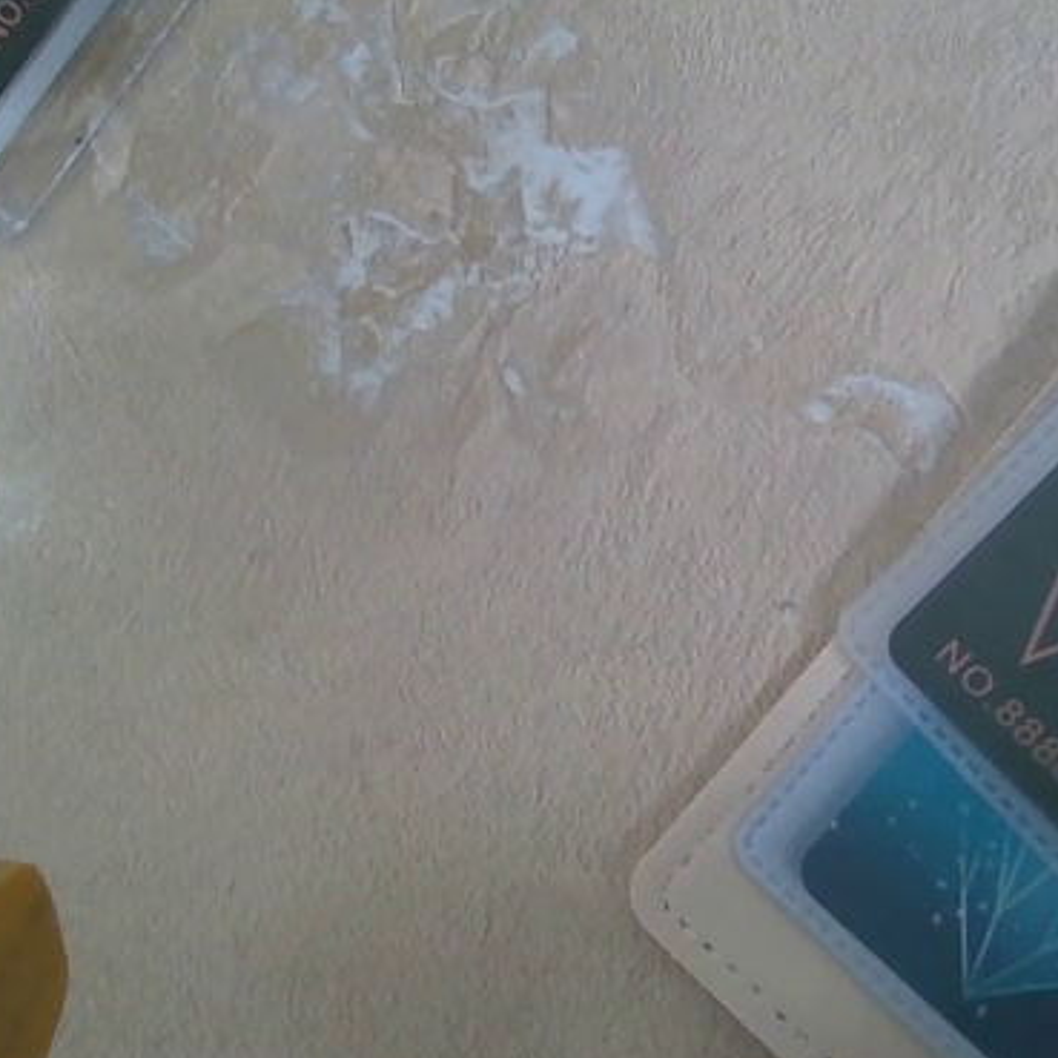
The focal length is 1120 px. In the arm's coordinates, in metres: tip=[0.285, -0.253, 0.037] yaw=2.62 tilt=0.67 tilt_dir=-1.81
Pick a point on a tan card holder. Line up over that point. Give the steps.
Tan card holder: at (689, 910)
Spot straight below the gripper: (641, 863)
Gap right in the picture ≈ 0.005 m
Gap up in the picture ≈ -0.004 m
Picture right, in the arm's axes = (cos(yaw), sin(yaw)) = (cos(2.62), sin(2.62)) = (-0.867, 0.498)
Picture up, in the arm's axes = (-sin(yaw), cos(yaw)) = (-0.498, -0.867)
Move = gap right · picture right + gap up · picture up = 0.005 · (-0.867, 0.498) + (-0.004) · (-0.498, -0.867) = (-0.002, 0.006) m
Target = tip + move = (0.285, -0.253) + (-0.002, 0.006) = (0.283, -0.247) m
Distance to move = √((-0.002)² + 0.006²) = 0.006 m
Lined up to begin with (within 0.02 m)? 0.006 < 0.02, so yes
